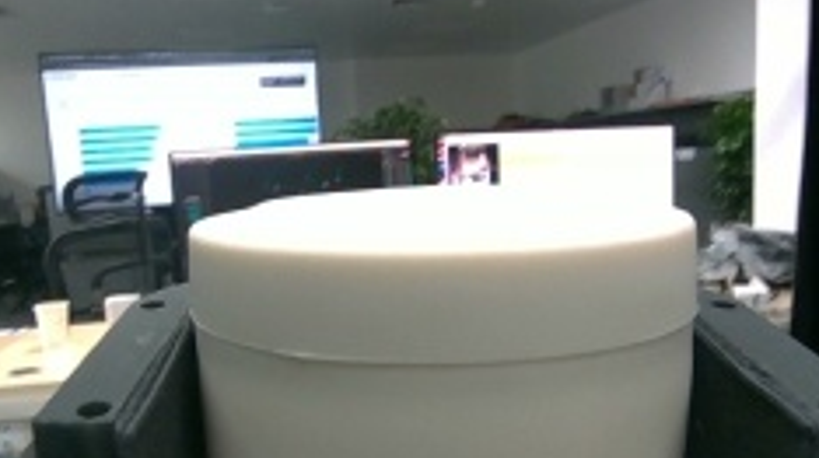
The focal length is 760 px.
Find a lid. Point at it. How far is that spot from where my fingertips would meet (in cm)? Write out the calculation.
Where the fingertips would meet: at (435, 332), depth ~ 11.4 cm
Lid: at (404, 274), depth ~ 6.5 cm
Forward = object depth - fingertip depth = 6.5 - 11.4 = -4.9 cm
Right of the fingertips ~ -0.7 cm
Down from the fingertips ~ -0.8 cm
Total distance = sqrt(forward**2 + right**2 + down**2) = sqrt((-4.9)**2 + (-0.7)**2 + (-0.8)**2) = 5.0 cm
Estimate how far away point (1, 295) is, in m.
5.200
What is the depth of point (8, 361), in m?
1.432
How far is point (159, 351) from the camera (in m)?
0.083
